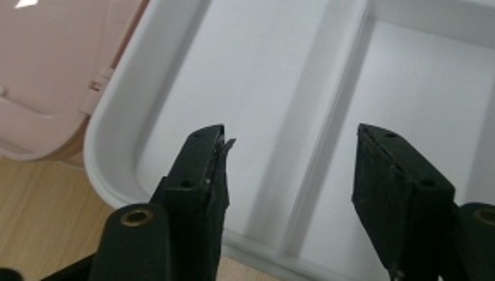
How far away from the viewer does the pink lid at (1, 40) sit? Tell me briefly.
Close to 20.5 cm.
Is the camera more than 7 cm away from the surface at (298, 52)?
yes
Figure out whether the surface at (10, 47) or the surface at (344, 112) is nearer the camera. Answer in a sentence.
The surface at (344, 112) is nearer.
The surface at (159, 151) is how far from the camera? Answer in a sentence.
It's 15.4 cm away.
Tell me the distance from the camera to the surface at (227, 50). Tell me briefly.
Around 16.1 cm.
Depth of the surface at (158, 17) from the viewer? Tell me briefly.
Approximately 14.5 cm.
